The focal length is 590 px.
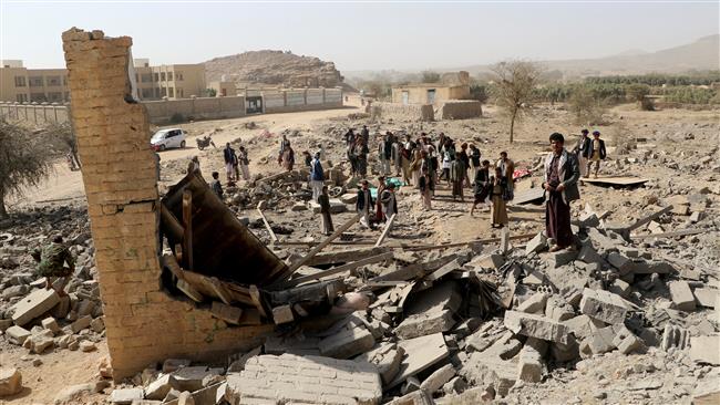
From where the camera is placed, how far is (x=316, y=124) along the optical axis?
37094mm

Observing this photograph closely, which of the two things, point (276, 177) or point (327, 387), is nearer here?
point (327, 387)

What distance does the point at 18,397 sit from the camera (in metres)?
6.87

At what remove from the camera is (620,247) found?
7.42 meters

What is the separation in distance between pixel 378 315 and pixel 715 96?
40943mm

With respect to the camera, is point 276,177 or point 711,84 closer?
point 276,177

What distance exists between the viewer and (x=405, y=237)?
1244 centimetres

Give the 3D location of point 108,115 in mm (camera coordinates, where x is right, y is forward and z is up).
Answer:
(-2655, 6258, 916)

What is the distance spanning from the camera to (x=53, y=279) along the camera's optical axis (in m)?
9.61

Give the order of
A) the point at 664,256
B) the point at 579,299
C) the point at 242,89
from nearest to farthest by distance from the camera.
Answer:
the point at 579,299
the point at 664,256
the point at 242,89

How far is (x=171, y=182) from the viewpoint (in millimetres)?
20938

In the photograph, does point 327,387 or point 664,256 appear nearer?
point 327,387

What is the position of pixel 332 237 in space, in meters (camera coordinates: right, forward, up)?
(-0.35, 7.75, -0.46)

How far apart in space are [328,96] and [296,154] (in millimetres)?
30586

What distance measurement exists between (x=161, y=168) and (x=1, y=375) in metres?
17.9

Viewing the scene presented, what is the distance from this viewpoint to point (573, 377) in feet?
17.2

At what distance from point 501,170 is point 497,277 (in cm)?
508

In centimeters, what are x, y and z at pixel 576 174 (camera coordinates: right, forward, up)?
(262, 720, 34)

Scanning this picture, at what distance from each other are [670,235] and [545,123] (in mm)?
25787

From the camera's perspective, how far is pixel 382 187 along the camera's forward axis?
1226 cm

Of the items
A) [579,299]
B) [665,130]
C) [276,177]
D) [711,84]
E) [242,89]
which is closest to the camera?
[579,299]

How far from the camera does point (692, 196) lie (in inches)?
474

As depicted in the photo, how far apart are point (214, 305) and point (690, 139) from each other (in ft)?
74.1
